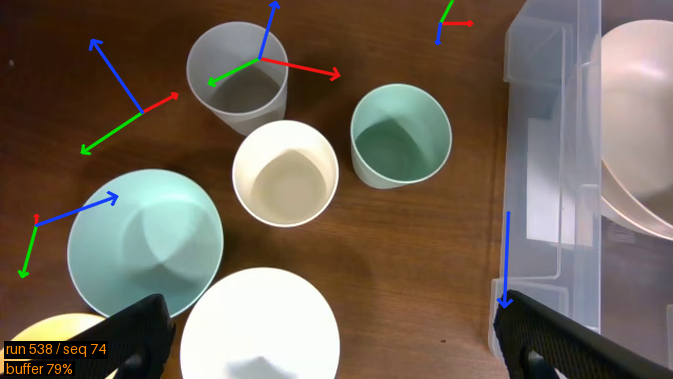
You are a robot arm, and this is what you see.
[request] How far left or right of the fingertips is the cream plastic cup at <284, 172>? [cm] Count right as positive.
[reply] -5.0
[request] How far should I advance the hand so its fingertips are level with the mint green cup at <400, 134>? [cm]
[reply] 24.6
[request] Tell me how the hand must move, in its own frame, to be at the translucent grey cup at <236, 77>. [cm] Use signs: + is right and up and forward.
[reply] [-9.3, 2.7, 25.8]
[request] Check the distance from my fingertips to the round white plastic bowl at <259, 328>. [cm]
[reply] 22.9
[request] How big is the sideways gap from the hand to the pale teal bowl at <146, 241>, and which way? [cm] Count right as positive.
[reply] -17.4
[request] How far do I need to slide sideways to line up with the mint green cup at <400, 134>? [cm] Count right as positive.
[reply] 6.1
